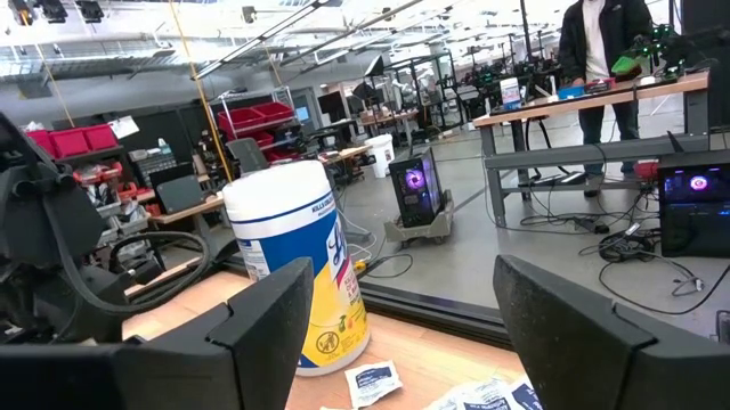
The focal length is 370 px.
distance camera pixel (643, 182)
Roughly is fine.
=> 2.4 m.
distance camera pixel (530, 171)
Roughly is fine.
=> 2.8 m.
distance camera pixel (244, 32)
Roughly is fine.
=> 4.1 m.
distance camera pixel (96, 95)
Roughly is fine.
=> 3.6 m.
